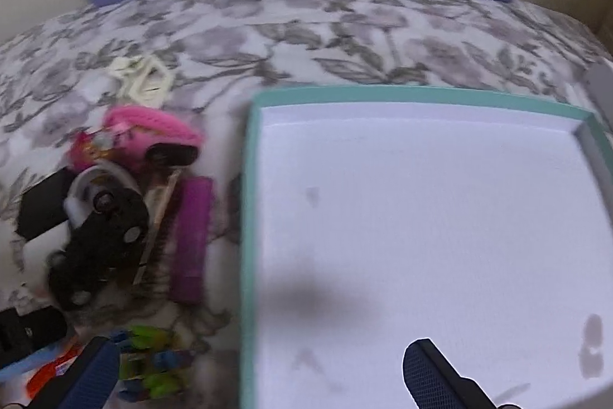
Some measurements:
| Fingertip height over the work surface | 5.3 centimeters |
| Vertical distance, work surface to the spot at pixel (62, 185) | 3.0 centimeters |
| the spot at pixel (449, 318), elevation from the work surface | 0.0 centimeters |
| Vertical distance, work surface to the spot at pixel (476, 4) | 0.0 centimeters |
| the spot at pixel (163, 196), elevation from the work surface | 1.9 centimeters |
